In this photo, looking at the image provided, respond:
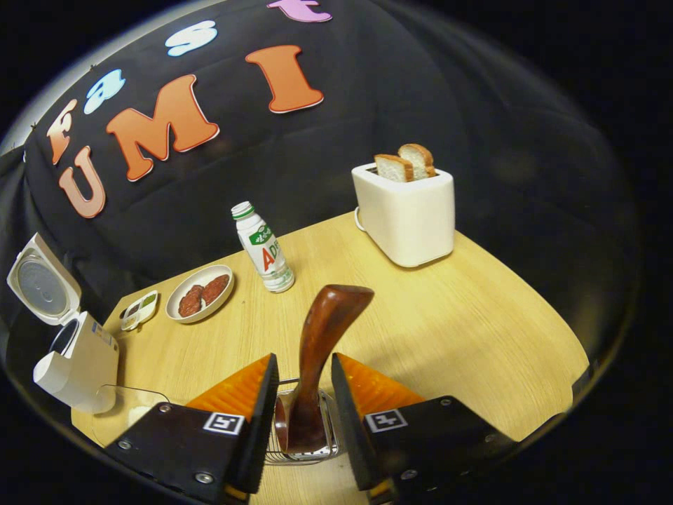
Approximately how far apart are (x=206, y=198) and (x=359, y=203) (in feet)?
1.50

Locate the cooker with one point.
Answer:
(81, 362)

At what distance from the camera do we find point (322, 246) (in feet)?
1.75

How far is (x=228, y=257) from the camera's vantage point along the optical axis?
2.064 feet

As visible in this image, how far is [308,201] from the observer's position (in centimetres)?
66.2

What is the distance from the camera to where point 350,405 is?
0.266 feet

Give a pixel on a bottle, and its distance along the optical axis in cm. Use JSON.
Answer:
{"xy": [263, 242], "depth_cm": 36.3}

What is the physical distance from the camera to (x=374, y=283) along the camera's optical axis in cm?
37.7

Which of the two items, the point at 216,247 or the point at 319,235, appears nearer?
the point at 319,235

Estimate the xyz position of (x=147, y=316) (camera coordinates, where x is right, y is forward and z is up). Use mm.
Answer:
(-513, 430, -204)

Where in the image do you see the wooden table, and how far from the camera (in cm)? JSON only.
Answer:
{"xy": [467, 344], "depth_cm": 22.3}

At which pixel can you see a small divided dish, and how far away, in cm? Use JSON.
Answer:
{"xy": [138, 308], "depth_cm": 47.4}

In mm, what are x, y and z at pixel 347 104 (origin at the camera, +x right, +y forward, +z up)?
(52, 510, 476)

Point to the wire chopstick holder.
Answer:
(299,458)

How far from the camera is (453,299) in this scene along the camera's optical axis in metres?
0.29

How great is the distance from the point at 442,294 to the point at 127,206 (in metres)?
0.93

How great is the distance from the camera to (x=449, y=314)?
10.81 inches

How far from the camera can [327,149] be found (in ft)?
1.90

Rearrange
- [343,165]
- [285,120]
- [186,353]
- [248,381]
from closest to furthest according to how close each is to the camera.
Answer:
[248,381], [186,353], [285,120], [343,165]

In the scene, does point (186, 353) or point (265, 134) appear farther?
point (265, 134)

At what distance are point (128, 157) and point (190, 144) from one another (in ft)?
0.80

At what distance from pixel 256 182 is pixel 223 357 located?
0.53 m

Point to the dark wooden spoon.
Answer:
(333, 316)
